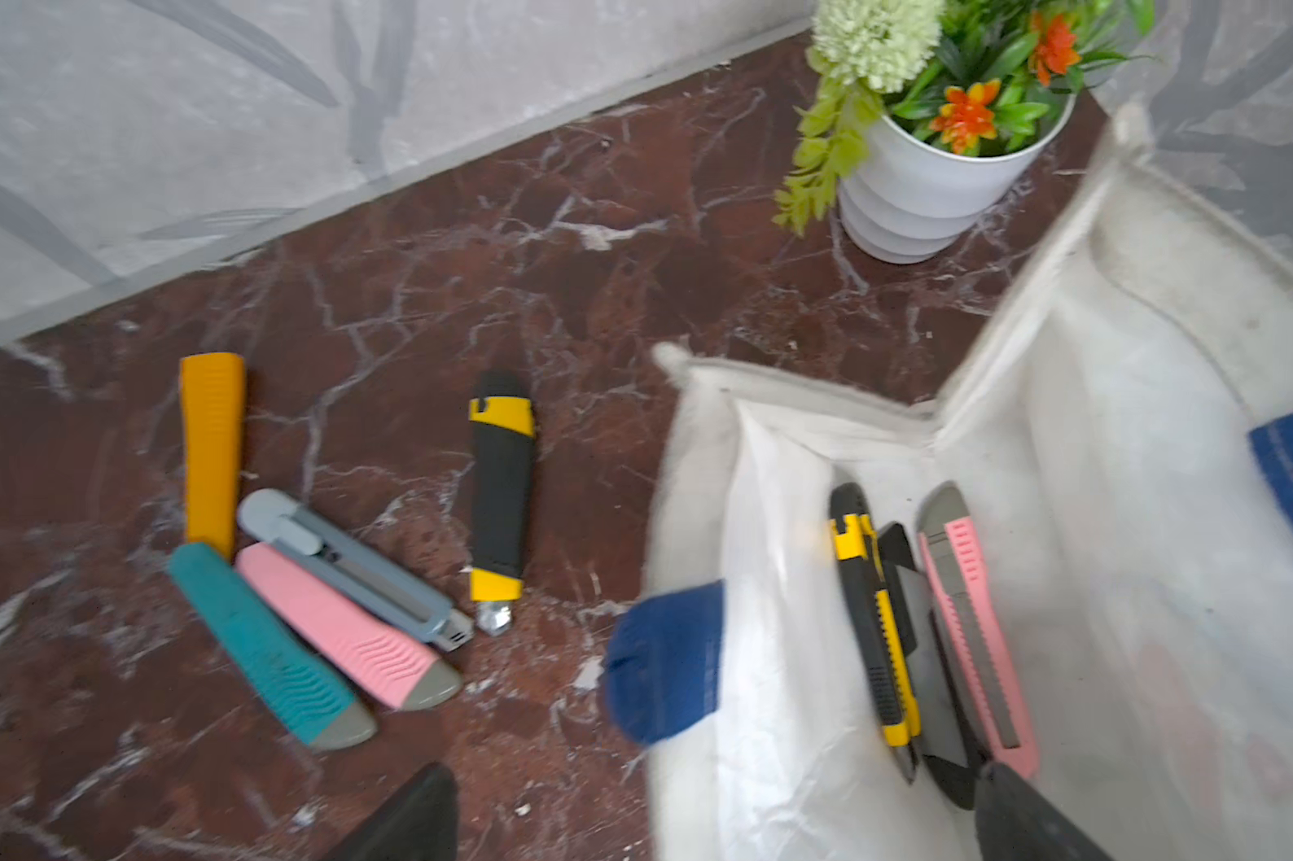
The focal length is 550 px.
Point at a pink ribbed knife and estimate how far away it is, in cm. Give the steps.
Position in the image: (375, 653)
Opposite edges: (235, 562), (442, 700)
Apparent size = √((442 − 235)² + (700 − 562)²) = 249 px
Physical size ≈ 15.6 cm
Depth = focal length × physical size / apparent size = 550 × 15.6 / 249 = 34.5 cm
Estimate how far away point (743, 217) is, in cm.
42.3
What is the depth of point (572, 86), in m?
0.451
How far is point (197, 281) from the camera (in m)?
0.390
